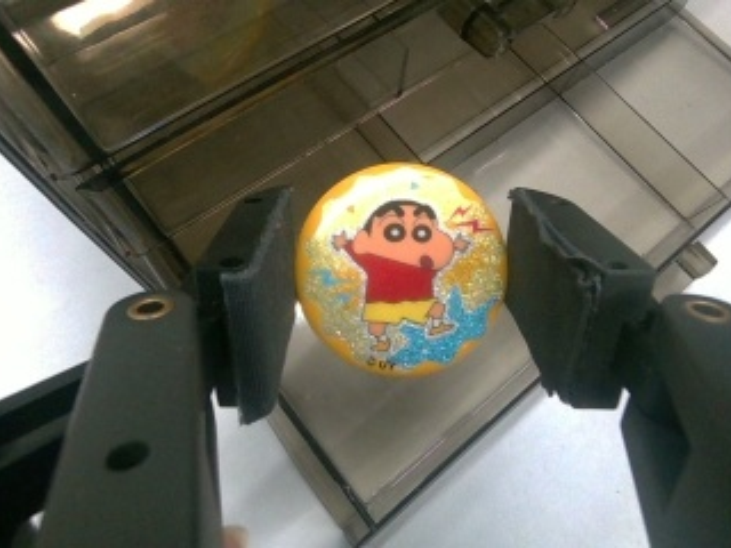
* **depth of the cartoon boy near column 400, row 268:** 10.3 cm
* **greater camera distance (the spot at column 649, row 508, the spot at column 437, row 35):** the spot at column 437, row 35
* **Distance (the spot at column 649, row 508, the cartoon boy near column 400, row 268):** 5.8 cm
* **camera-to-spot at column 124, row 215 distance:** 9.8 cm
* **the spot at column 330, row 65 camera distance:** 10.7 cm
* **distance from camera to the spot at column 487, row 115:** 17.6 cm
* **the spot at column 476, row 464 camera range:** 13.8 cm
